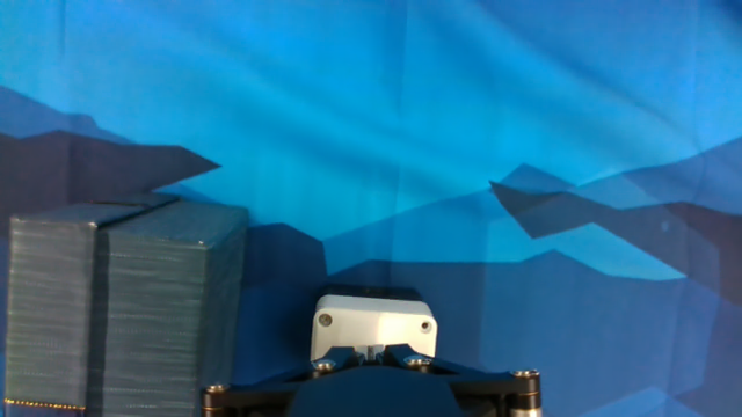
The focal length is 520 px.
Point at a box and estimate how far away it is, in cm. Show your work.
Location: (373, 324)
Edge pixels: (313, 322), (436, 322)
Size in the image = 436 - 313 = 123 px
Real size ≈ 6.9 cm
Distance from the camera = focal length · real size / size in the image = 520 · 6.9 / 123 = 29.2 cm
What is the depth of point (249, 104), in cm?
34.3
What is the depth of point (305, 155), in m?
0.349
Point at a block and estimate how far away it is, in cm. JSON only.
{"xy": [116, 304], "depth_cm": 20.8}
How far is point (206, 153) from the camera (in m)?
0.346
